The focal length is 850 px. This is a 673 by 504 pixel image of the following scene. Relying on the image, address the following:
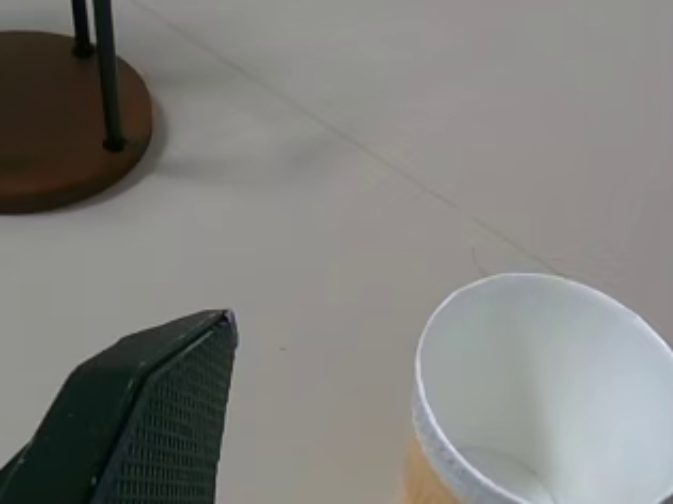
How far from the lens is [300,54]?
0.419m

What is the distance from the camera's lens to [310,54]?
1.378 ft

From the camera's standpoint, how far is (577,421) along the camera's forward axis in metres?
0.244

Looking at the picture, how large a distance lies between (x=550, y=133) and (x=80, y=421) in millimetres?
369

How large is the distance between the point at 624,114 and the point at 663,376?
248mm

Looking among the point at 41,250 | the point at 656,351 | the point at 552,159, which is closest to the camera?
the point at 656,351

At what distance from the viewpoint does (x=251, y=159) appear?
36.7 centimetres

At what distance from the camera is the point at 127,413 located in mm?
73

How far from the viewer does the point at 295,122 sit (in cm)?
38.6

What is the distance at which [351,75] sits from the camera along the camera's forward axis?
41.5 cm

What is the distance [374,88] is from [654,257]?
0.155 m

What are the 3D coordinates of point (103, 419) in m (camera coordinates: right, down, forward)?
(-0.019, 0.014, 0.073)

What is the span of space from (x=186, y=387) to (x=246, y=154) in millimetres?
287

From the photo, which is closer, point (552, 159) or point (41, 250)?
point (41, 250)

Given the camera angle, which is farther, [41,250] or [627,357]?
[41,250]

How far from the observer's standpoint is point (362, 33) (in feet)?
1.441

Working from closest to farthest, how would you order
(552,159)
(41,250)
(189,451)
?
(189,451) < (41,250) < (552,159)

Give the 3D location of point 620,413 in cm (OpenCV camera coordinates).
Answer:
(7.9, 4.5, 22.8)

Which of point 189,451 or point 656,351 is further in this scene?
point 656,351

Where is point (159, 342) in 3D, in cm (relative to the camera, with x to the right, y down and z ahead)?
(-1.8, 0.9, 8.8)

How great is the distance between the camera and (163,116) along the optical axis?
0.376 meters

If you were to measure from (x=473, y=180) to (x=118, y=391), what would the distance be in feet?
1.043
